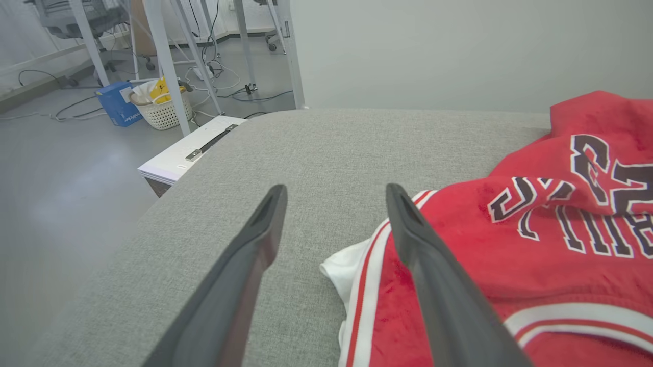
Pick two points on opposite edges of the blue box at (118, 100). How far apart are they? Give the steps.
Real size: about 22.3 cm
Edge pixels: (111, 84), (129, 125)
Size in the image = sqrt((129 - 111)^2 + (125 - 84)^2) = 45 px
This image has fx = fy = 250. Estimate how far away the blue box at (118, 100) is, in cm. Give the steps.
Depth = focal length * real size / size in the image = 250 * 22.3 / 45 = 123.9 cm
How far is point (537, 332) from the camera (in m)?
0.142
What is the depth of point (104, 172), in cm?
105.6
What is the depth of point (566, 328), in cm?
13.8
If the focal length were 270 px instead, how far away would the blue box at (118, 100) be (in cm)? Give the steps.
Depth = focal length * real size / size in the image = 270 * 22.3 / 45 = 133.8 cm
